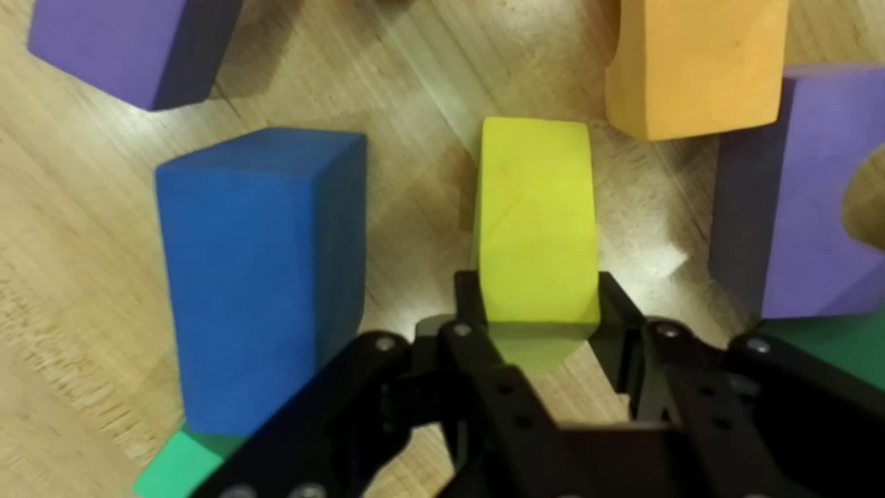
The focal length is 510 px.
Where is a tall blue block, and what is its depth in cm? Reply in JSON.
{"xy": [242, 277], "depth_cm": 12.4}
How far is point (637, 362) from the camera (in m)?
0.130
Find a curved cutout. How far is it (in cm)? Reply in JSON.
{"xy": [823, 200], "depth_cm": 15.1}
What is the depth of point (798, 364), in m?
0.110
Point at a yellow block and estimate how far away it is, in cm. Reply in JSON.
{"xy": [538, 207], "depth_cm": 16.4}
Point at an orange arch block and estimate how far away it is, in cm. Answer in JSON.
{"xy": [712, 68], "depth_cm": 14.0}
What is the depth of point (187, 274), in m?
0.124
